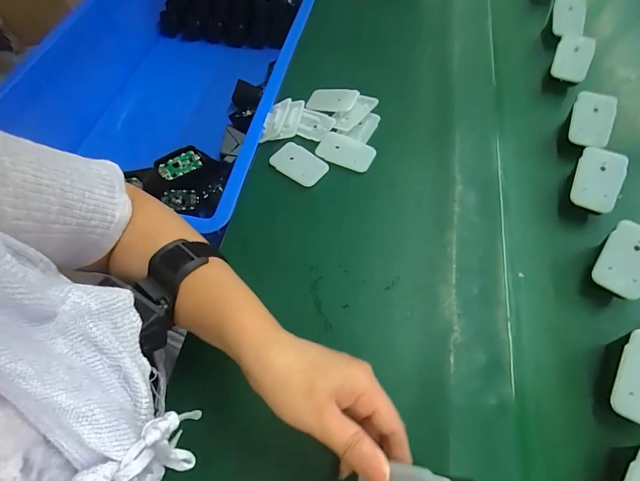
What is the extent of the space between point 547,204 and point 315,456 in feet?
1.158

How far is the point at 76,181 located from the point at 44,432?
16.4 centimetres

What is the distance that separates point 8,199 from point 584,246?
482mm

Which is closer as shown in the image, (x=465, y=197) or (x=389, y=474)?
(x=389, y=474)

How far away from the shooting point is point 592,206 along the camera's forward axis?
0.350 meters

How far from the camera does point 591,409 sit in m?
0.283

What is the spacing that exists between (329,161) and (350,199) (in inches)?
2.35

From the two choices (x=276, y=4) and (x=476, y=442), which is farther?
(x=276, y=4)

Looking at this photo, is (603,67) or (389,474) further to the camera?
(603,67)

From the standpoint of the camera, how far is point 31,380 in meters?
0.144

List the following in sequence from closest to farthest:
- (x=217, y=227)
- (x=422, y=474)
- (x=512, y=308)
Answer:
(x=422, y=474)
(x=512, y=308)
(x=217, y=227)

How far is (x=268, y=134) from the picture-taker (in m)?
0.440

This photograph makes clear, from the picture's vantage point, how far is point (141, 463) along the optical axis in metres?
0.158

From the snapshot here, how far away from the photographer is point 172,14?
2.338 feet

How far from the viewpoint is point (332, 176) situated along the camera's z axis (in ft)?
1.344

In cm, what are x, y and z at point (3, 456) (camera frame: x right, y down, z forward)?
(-12.7, 8.6, 13.7)

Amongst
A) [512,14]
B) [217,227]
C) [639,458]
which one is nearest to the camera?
[639,458]

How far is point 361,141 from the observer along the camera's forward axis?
422 mm

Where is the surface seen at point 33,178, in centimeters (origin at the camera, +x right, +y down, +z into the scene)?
(-17.9, -3.9, 21.4)

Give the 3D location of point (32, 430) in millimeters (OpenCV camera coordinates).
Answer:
(-125, 82, 149)

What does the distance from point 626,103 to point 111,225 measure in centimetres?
185.4

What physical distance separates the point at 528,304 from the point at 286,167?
29.7 cm

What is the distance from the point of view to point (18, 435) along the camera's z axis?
0.144 m
